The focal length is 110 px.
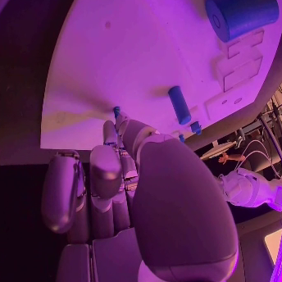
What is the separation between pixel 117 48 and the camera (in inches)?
3.31

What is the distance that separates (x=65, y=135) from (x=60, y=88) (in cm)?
8.6

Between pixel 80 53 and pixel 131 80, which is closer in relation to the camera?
pixel 80 53

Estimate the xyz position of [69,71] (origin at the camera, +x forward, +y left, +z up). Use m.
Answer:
(0.084, 0.065, 0.053)

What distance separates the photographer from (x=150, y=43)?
0.288 feet

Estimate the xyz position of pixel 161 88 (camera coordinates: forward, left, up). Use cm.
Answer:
(14.2, -2.7, 5.6)

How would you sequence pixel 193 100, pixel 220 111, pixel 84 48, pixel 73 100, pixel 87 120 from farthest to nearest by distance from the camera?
1. pixel 220 111
2. pixel 193 100
3. pixel 87 120
4. pixel 73 100
5. pixel 84 48

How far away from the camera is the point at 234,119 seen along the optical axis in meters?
0.343

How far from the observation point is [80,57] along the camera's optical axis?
0.261 ft

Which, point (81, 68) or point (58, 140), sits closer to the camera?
point (81, 68)

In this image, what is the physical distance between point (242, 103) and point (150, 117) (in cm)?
27.2

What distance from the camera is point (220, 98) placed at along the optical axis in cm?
18.1

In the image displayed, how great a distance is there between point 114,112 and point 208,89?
0.155 metres

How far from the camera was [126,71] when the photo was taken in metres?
0.107

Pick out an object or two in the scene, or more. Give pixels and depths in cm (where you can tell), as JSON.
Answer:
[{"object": "cylinder", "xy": [242, 10]}, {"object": "board", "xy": [135, 56], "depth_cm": 9.5}]

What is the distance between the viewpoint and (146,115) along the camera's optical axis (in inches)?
7.33

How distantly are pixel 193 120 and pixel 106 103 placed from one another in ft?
0.642

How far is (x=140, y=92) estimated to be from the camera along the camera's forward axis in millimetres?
138
